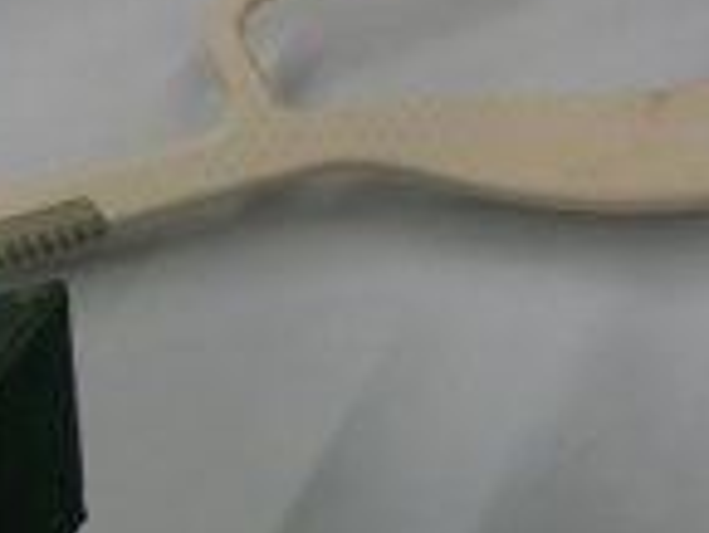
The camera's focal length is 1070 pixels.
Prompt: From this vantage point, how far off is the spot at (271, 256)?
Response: Looks like 153 mm.

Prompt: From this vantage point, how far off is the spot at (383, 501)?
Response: Looks like 134 mm.

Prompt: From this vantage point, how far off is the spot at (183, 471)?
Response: Looks like 140 mm.

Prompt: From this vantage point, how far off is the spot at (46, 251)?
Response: Looks like 159 mm.

